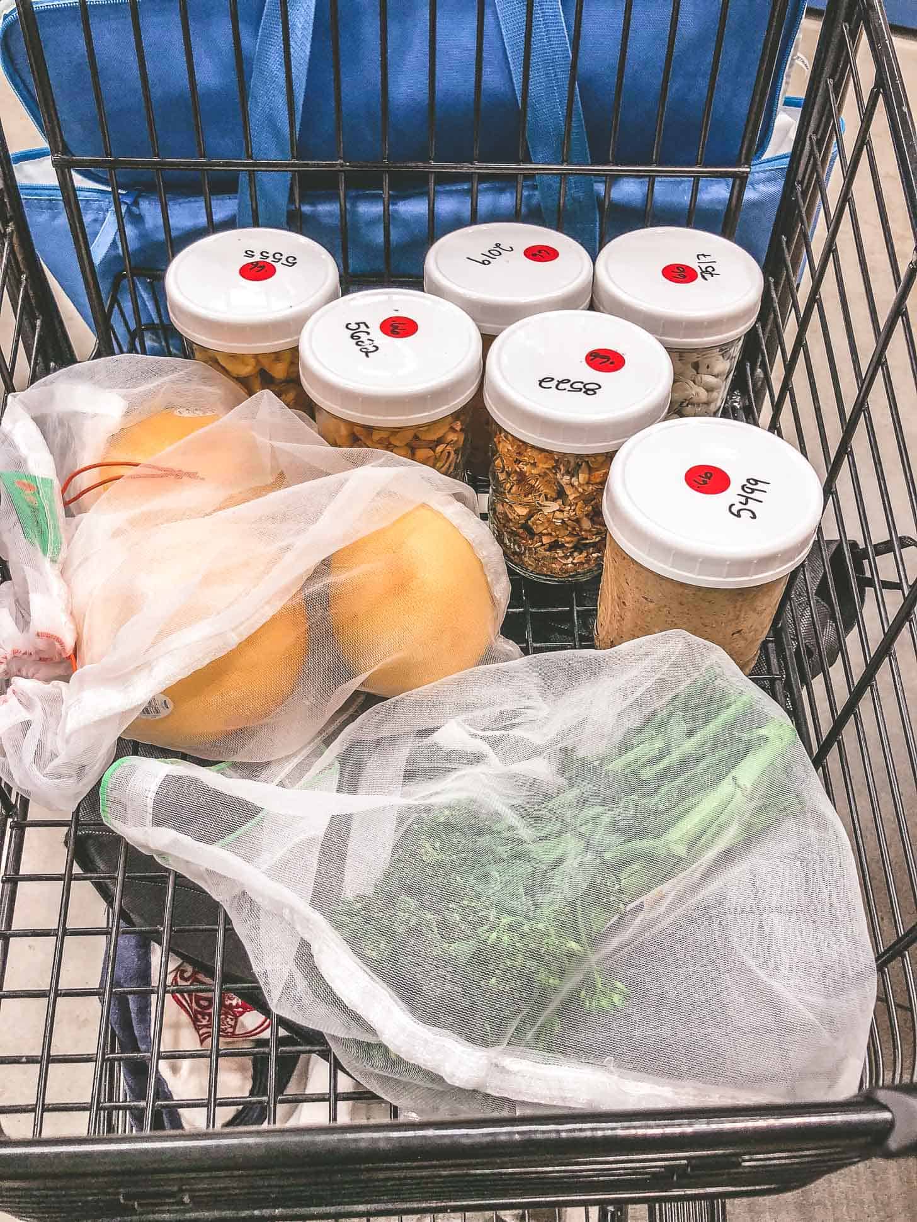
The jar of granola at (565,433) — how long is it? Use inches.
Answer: 5.0
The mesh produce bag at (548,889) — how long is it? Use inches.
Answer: 12.0
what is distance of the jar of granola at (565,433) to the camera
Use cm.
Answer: 80.8
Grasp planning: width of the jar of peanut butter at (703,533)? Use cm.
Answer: 9.0
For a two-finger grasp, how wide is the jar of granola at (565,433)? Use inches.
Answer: 3.1
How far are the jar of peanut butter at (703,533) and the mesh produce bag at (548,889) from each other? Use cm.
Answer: 17.0
